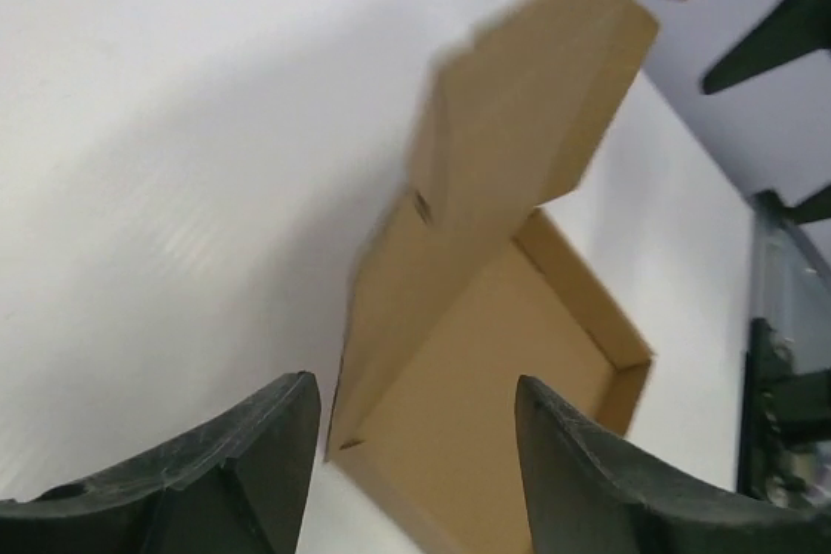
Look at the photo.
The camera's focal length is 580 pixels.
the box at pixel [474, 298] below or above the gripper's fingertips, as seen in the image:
Above.
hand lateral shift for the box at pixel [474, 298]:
27 mm to the right.
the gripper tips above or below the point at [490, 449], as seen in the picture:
Above.
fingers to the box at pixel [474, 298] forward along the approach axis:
146 mm.
